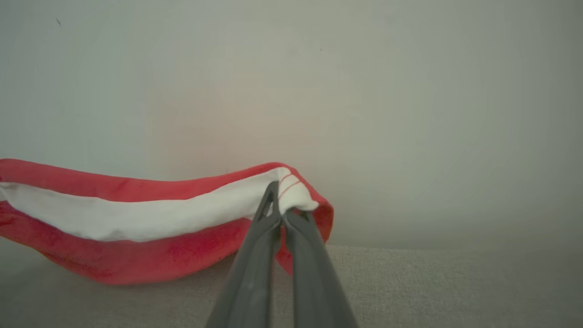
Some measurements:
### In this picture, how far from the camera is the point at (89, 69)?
32.3 cm.

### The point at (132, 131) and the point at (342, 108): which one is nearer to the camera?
The point at (342, 108).

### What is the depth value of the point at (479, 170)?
29.7 cm.

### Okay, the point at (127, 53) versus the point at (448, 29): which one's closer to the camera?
The point at (448, 29).

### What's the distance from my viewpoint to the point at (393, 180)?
32.7 cm.

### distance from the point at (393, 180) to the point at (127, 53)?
41.7 cm.

